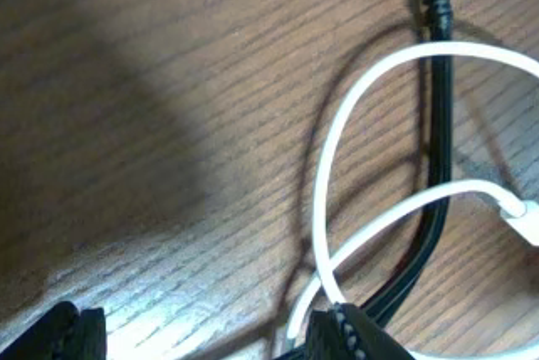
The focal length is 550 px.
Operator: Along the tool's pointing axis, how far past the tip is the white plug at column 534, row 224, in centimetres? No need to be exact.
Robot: 7
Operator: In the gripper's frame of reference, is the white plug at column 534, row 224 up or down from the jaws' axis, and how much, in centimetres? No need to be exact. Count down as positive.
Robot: 2
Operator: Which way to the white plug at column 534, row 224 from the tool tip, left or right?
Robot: right
